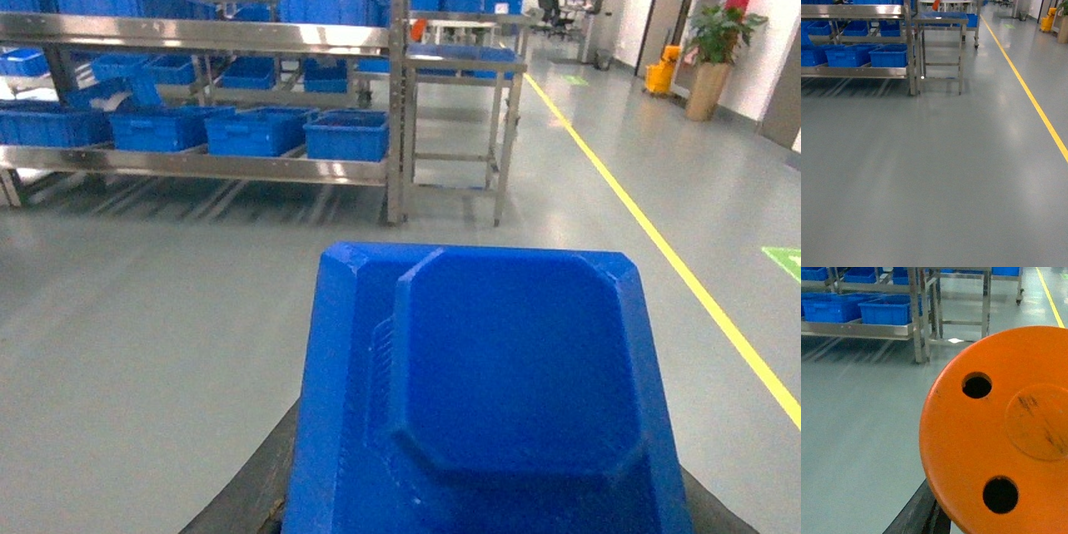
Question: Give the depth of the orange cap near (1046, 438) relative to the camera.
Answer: About 7.4 cm

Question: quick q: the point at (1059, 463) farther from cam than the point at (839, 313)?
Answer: No

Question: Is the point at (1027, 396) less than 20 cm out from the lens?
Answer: Yes

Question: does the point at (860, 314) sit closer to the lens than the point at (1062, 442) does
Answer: No

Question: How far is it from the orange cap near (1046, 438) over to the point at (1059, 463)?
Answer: About 0.7 cm

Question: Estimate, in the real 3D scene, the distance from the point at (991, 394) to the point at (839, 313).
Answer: About 253.2 cm

